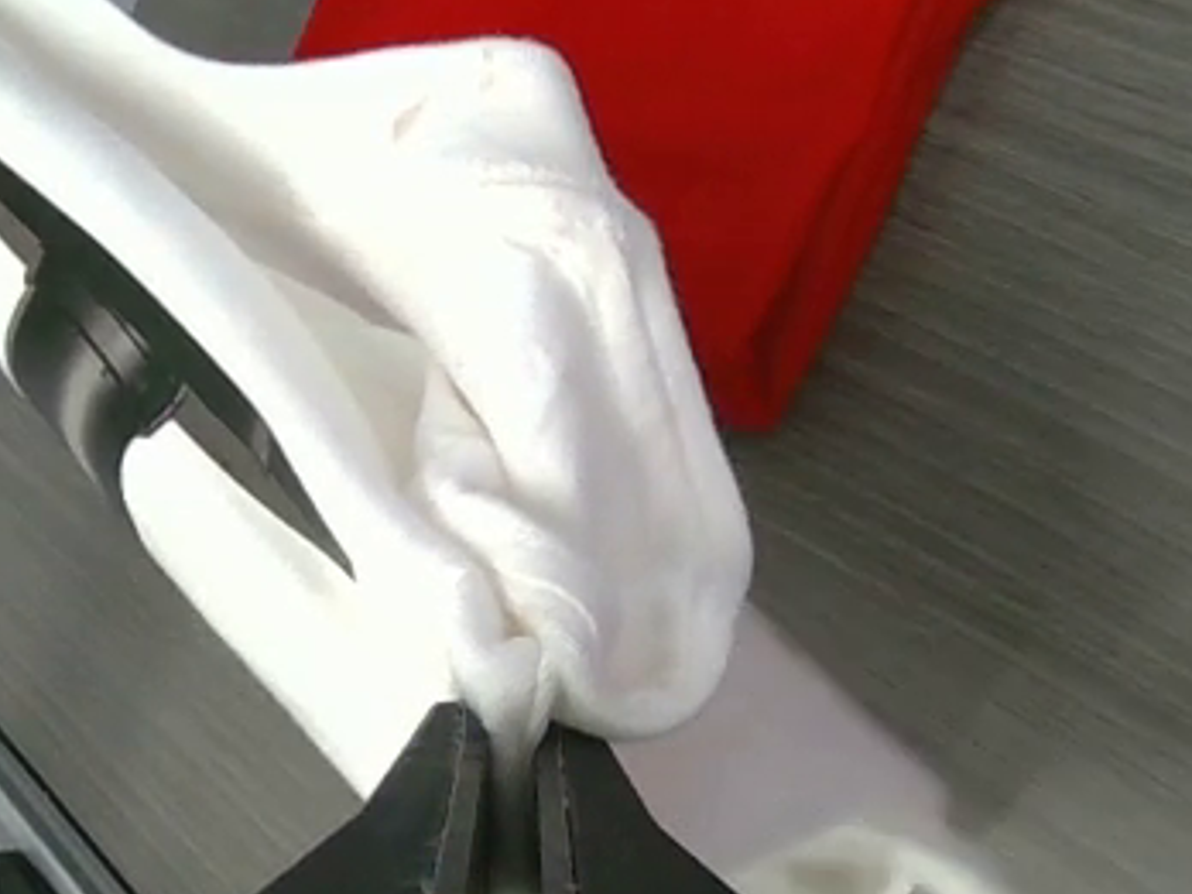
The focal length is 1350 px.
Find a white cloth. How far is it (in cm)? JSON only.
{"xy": [392, 238], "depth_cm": 18.3}
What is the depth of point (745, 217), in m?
0.37
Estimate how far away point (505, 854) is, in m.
0.14
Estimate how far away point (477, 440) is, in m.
0.16
